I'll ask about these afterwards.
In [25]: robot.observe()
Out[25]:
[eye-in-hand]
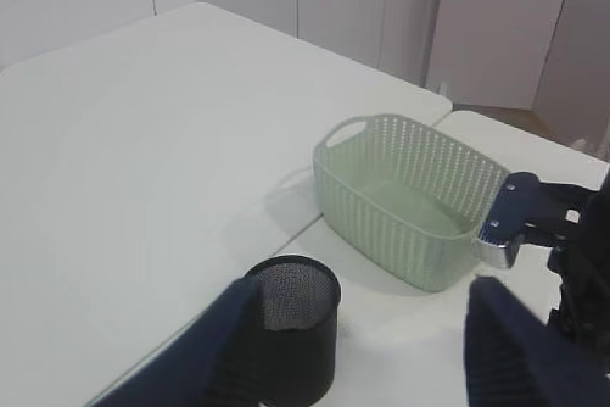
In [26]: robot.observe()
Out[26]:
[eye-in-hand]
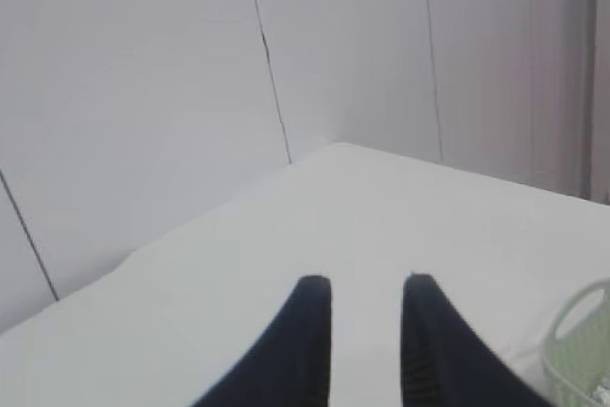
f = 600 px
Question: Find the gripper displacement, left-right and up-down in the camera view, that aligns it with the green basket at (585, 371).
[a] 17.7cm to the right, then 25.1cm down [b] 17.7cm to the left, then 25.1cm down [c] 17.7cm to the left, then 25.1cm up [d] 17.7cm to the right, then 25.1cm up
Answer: a

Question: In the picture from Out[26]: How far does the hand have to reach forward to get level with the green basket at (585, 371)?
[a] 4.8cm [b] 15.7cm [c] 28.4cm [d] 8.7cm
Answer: c

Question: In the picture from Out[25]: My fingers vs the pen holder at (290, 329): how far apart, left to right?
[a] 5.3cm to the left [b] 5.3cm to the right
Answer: a

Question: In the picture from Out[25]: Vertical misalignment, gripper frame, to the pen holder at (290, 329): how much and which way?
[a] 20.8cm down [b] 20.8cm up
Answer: a

